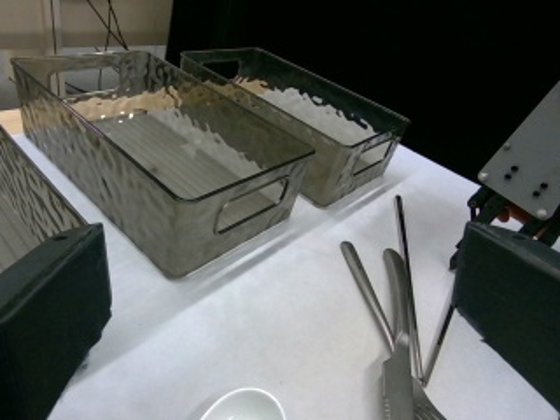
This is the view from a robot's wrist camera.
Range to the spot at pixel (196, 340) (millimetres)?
around 247 mm
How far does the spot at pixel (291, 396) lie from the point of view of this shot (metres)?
around 0.234 m
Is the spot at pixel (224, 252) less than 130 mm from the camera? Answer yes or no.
no
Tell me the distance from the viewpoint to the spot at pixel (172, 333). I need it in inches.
around 9.7 in
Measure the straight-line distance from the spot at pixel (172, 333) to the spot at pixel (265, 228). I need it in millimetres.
around 133 mm
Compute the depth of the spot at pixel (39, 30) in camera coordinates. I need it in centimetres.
around 114.9 cm
